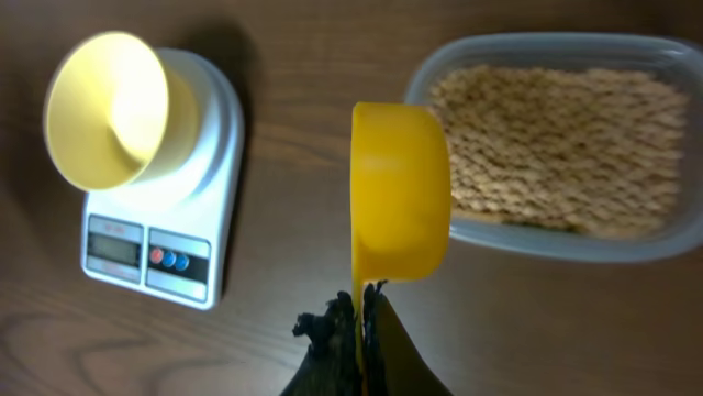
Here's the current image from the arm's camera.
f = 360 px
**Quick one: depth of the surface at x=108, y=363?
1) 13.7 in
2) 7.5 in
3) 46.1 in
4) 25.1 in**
1

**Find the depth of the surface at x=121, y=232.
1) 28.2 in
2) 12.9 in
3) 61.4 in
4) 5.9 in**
2

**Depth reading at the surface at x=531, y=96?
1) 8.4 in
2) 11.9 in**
1

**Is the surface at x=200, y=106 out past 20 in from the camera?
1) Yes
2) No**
2

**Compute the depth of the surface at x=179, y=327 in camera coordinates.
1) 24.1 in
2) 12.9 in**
2

